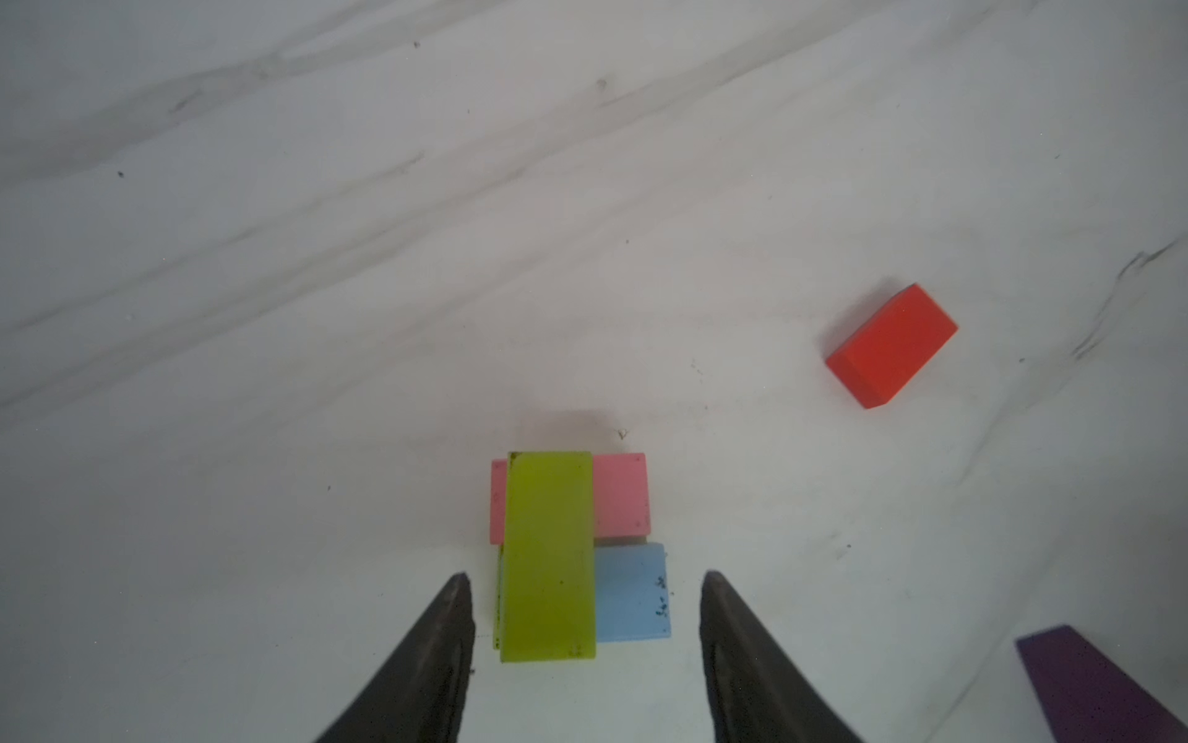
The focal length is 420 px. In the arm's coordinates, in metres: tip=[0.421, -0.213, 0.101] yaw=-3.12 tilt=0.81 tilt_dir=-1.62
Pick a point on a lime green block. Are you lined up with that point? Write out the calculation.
Lime green block: pixel (546, 584)
Spot straight below the gripper: (574, 575)
Error right in the picture ≈ -0.009 m
Error up in the picture ≈ -0.003 m
Picture right, in the arm's axes = (cos(yaw), sin(yaw)) = (cos(-3.12), sin(-3.12)) = (-1.000, -0.022)
Picture up, in the arm's axes = (-sin(yaw), cos(yaw)) = (0.022, -1.000)
Move = error right × picture right + error up × picture up = -0.009 × (-1.000, -0.022) + (-0.003) × (0.022, -1.000) = (0.009, 0.003) m
New position = tip + move = (0.421, -0.213) + (0.009, 0.003) = (0.430, -0.210) m
Length of the move = √(0.009² + 0.003²) = 0.009 m
Lined up (within 0.02 m)? 0.009 < 0.02, so yes
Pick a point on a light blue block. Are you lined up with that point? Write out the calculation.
Light blue block: pixel (628, 568)
Spot straight below the gripper: (574, 575)
Error right in the picture ≈ 0.021 m
Error up in the picture ≈ 0.001 m
Picture right, in the arm's axes = (cos(yaw), sin(yaw)) = (cos(-3.12), sin(-3.12)) = (-1.000, -0.022)
Picture up, in the arm's axes = (-sin(yaw), cos(yaw)) = (0.022, -1.000)
Move = error right × picture right + error up × picture up = 0.021 × (-1.000, -0.022) + 0.001 × (0.022, -1.000) = (-0.021, -0.001) m
New position = tip + move = (0.421, -0.213) + (-0.021, -0.001) = (0.400, -0.214) m
Length of the move = √((-0.021)² + (-0.001)²) = 0.021 m
Lined up (within 0.02 m)? 0.021 ≥ 0.02, so no
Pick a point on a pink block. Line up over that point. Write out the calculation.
Pink block: pixel (620, 470)
Spot straight below the gripper: (574, 575)
Error right in the picture ≈ 0.019 m
Error up in the picture ≈ 0.033 m
Picture right, in the arm's axes = (cos(yaw), sin(yaw)) = (cos(-3.12), sin(-3.12)) = (-1.000, -0.022)
Picture up, in the arm's axes = (-sin(yaw), cos(yaw)) = (0.022, -1.000)
Move = error right × picture right + error up × picture up = 0.019 × (-1.000, -0.022) + 0.033 × (0.022, -1.000) = (-0.018, -0.033) m
New position = tip + move = (0.421, -0.213) + (-0.018, -0.033) = (0.403, -0.246) m
Length of the move = √((-0.018)² + (-0.033)²) = 0.038 m
Lined up already (within 0.02 m)? 0.038 ≥ 0.02, so no
